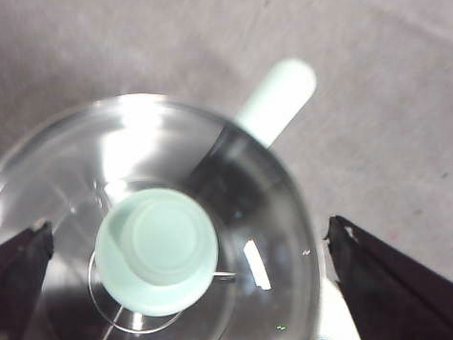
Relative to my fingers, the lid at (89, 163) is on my left.
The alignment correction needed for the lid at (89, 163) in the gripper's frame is 5 centimeters left and 2 centimeters down.
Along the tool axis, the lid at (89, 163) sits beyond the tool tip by 9 centimeters.
